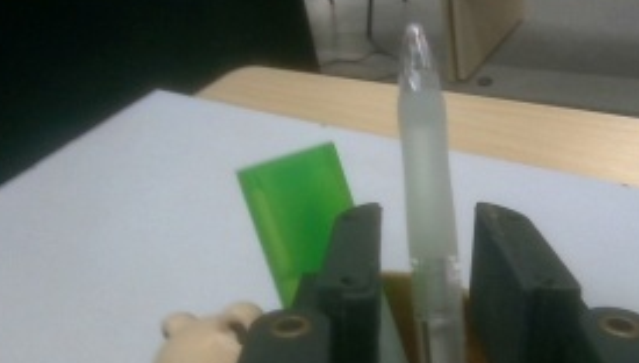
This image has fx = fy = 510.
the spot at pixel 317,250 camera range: 9.2 cm
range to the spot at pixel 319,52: 219.0 cm
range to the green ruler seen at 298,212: 9.2 cm
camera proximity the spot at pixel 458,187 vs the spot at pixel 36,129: the spot at pixel 458,187
